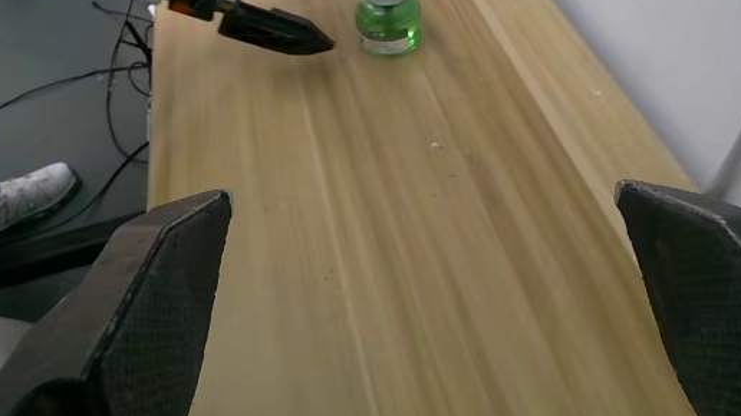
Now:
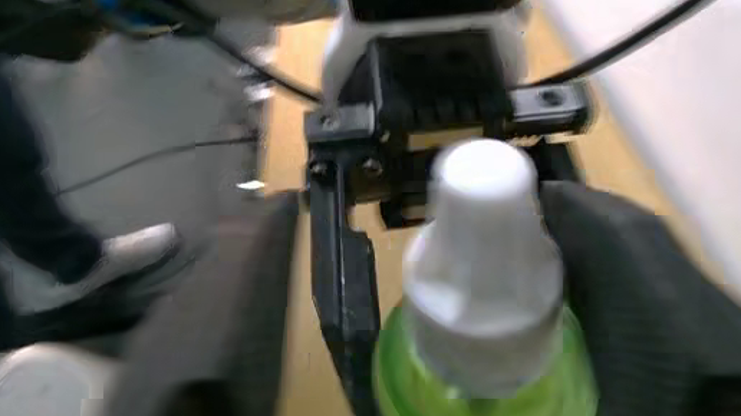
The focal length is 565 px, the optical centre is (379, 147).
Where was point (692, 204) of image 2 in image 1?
[641, 77]
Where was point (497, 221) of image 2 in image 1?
moved
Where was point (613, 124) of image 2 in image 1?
out of view
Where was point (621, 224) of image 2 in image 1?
on the gripper
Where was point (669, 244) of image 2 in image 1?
on the gripper
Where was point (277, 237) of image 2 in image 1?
on the gripper
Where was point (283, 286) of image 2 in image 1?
on the gripper
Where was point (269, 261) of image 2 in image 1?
on the gripper
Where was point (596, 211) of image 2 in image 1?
on the gripper
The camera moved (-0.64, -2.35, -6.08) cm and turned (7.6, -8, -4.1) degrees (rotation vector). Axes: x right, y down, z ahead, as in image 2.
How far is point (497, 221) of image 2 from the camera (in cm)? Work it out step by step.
In image 1: it moved, so can't triangulate
Estimated depth ≈ 7.4 cm
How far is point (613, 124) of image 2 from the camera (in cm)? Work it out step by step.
In image 1: out of view, so can't triangulate
Estimated depth ≈ 45.2 cm
